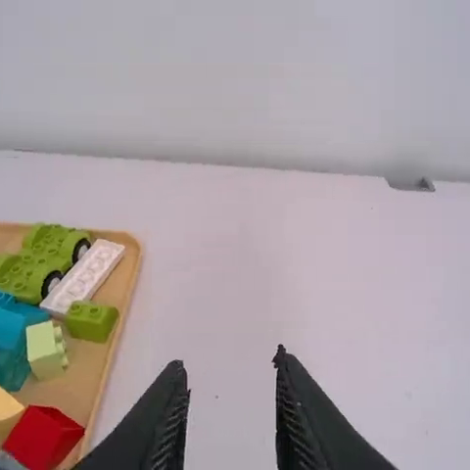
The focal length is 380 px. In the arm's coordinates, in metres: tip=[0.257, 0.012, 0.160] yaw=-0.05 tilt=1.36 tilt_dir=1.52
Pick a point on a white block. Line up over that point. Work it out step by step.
White block: at (88, 274)
Where the gripper would land: below the picture
Error right in the picture ≈ -0.130 m
Error up in the picture ≈ 0.211 m
Picture right, in the arm's axes = (cos(yaw), sin(yaw)) = (cos(-0.05), sin(-0.05)) = (0.999, -0.050)
Picture up, in the arm's axes = (-sin(yaw), cos(yaw)) = (0.050, 0.999)
Move = error right × picture right + error up × picture up = -0.130 × (0.999, -0.050) + 0.211 × (0.050, 0.999) = (-0.119, 0.217) m
Target = tip + move = (0.257, 0.012) + (-0.119, 0.217) = (0.138, 0.229) m
Distance to move = √((-0.119)² + 0.217²) = 0.247 m
Lined up already (within 0.02 m)? 0.247 ≥ 0.02, so no
